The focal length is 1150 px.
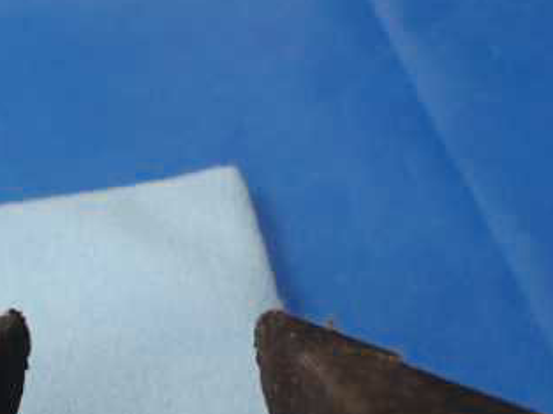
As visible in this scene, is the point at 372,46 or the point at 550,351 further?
the point at 372,46

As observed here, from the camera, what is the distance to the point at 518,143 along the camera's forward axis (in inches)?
18.52

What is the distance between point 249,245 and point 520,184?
0.112 metres

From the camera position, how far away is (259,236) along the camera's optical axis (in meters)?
0.427

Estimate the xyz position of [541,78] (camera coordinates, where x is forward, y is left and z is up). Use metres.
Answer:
(0.494, -0.109, 0.053)

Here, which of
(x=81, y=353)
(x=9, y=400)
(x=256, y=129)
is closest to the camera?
(x=9, y=400)

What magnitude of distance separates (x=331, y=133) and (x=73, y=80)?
0.112 m

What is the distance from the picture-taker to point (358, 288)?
42.3 centimetres

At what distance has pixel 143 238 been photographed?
422mm

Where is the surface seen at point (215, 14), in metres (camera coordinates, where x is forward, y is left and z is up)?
(0.514, 0.027, 0.085)

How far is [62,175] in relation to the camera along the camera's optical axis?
0.452 m

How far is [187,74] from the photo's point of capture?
1.606 feet

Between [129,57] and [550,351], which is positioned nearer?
[550,351]

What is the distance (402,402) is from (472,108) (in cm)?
38.5

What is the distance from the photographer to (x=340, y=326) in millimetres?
412

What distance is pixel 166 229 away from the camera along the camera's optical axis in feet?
1.394

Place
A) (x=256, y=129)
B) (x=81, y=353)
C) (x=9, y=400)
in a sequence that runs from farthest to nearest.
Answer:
(x=256, y=129)
(x=81, y=353)
(x=9, y=400)

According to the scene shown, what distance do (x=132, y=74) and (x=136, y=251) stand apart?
101mm

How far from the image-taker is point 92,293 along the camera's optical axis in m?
0.406

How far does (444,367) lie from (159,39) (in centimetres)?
19.6

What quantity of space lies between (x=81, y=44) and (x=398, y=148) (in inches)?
5.72

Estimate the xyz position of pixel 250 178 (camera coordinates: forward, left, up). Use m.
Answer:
(0.454, 0.010, 0.011)

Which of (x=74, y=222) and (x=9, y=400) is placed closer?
(x=9, y=400)
